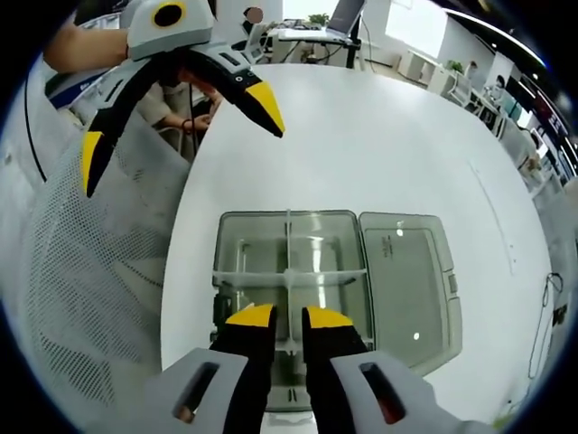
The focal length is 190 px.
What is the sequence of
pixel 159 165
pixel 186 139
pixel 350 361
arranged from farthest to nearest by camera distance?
1. pixel 186 139
2. pixel 159 165
3. pixel 350 361

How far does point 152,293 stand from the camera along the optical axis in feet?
0.54

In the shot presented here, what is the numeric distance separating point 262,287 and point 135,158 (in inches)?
8.44

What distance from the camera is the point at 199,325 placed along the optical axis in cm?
14.8

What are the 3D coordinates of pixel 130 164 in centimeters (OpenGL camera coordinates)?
(-19.3, 6.9, -16.4)

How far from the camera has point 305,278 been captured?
0.444 feet

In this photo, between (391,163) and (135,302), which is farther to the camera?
(391,163)

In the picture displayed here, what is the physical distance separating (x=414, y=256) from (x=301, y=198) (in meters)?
0.14

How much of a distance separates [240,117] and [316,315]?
332 mm

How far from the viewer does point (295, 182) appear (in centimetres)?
22.9

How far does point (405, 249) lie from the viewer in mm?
162

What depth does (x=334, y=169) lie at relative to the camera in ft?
0.79

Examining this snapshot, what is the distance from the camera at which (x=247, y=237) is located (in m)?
0.18

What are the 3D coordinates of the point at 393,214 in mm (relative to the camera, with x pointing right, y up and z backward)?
(101, 6, -168)

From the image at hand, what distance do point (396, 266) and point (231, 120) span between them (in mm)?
334

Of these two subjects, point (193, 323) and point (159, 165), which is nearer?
point (193, 323)

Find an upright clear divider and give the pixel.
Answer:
[289, 240]

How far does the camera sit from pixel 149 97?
0.46m
